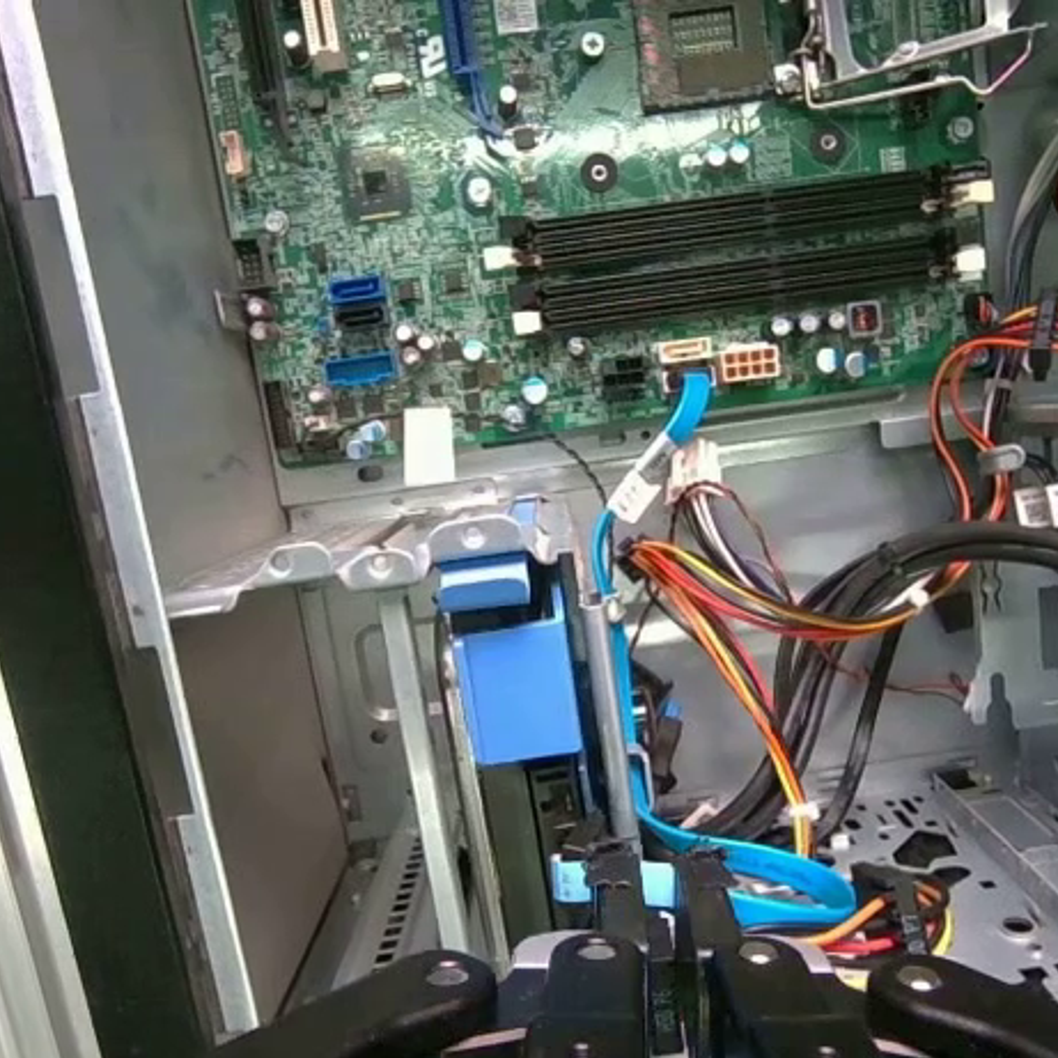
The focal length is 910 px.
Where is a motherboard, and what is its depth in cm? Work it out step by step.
Location: (508, 212)
Edge pixels: (233, 236), (979, 153)
Size in the image = √((979 − 233)² + (236 − 153)²) = 751 px
True size ≈ 25.0 cm
Distance = focal length × true size ÷ size in the image = 910 × 25.0 ÷ 751 = 30.3 cm
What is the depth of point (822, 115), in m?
0.298
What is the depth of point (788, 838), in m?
0.278
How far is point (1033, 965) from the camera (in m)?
0.240
